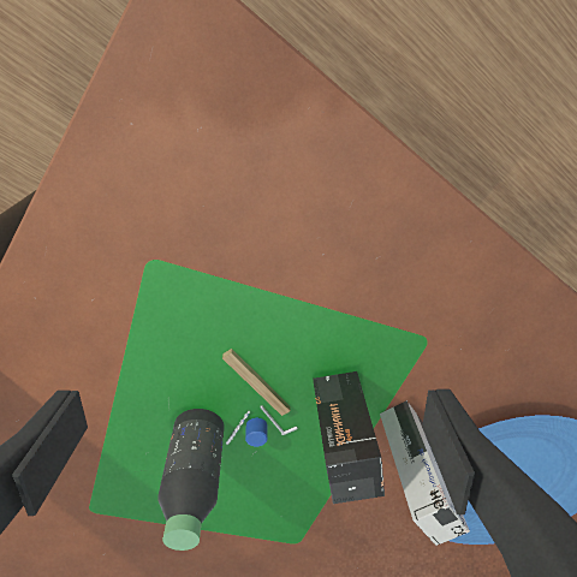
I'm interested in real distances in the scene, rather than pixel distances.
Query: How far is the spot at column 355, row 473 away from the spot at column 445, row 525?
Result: 9.7 cm
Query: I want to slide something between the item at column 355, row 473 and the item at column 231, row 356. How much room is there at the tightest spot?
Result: 2.9 cm
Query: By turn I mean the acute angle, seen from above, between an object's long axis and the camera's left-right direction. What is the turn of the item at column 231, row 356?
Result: 55 deg
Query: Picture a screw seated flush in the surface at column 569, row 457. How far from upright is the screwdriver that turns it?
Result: 18 deg
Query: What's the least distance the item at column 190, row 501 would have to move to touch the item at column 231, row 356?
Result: 5.6 cm
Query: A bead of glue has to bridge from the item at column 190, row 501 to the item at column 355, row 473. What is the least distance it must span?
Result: 10.3 cm
